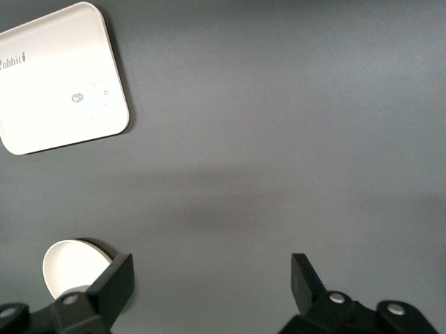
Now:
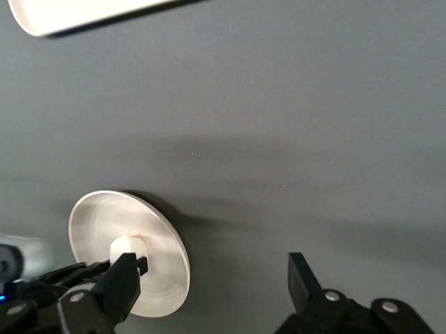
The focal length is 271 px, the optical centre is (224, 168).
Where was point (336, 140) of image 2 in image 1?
[181, 200]
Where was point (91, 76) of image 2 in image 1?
[52, 173]
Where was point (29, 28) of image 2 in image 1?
[13, 150]
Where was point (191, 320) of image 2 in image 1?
[130, 319]
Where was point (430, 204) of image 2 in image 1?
[230, 227]
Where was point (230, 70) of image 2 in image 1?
[126, 169]
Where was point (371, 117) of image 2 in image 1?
[194, 188]
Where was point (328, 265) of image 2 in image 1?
[195, 267]
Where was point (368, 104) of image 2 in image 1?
[191, 182]
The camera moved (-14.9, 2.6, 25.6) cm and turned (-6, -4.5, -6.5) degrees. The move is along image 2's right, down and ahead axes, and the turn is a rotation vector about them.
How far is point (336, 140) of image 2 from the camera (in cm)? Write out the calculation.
Match in image 1: (181, 200)
Lens distortion: small
With the camera's turn undone = (181, 200) rotated by (6, 4.5, 6.5) degrees = (201, 168)
Shift in x = 201 - 336 = -135 px
Pixels from centre = 201 - 224 = -23 px
Depth = (focal length × move right - pixels from centre × move ahead) / shift = (271 × (-14.9) - (-23) × 25.6) / (-135) = (-4037.9 - (-588.8)) / (-135) = -3449.1 / (-135) = 25.5 cm
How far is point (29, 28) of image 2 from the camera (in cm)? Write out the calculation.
Match in image 1: (13, 150)
Lens distortion: small
With the camera's turn undone = (13, 150) rotated by (6, 4.5, 6.5) degrees = (47, 101)
Shift in y = 101 - 28 = 73 px
Pixels from centre = 101 - 168 = -67 px
Depth = (focal length × move down - pixels from centre × move ahead) / shift = (271 × 2.6 - (-67) × 25.6) / 73 = (704.6 - (-1715.2)) / 73 = 2419.8 / 73 = 33.1 cm
